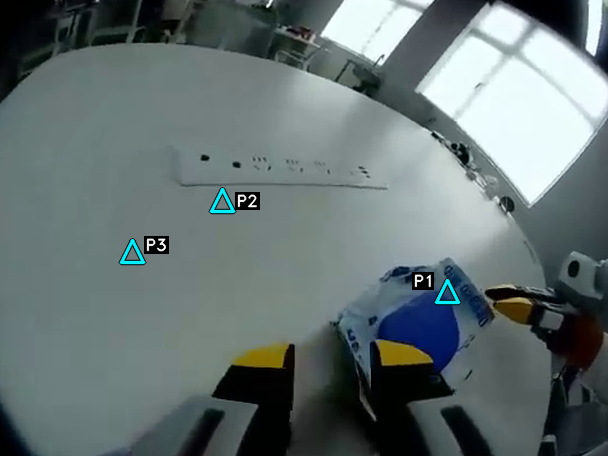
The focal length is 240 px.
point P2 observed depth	7.6 inches
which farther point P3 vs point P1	Point P1
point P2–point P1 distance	9.8 inches
